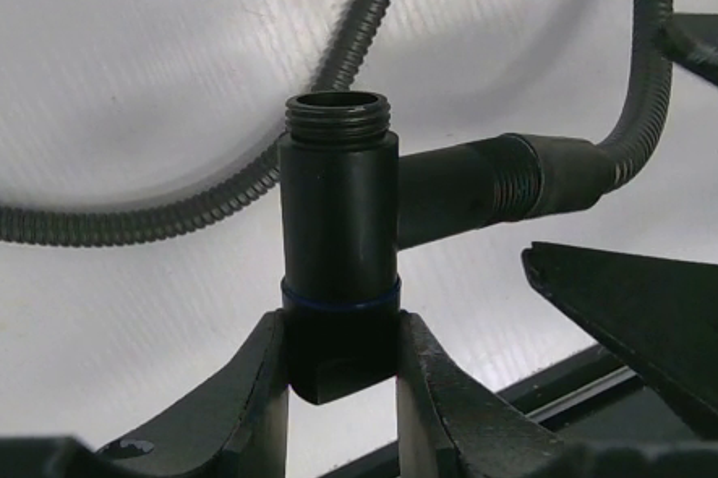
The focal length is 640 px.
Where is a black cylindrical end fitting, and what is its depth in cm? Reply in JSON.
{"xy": [337, 148], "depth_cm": 11.1}
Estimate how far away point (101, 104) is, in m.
0.23
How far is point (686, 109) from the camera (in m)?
0.29
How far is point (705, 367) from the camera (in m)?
0.16
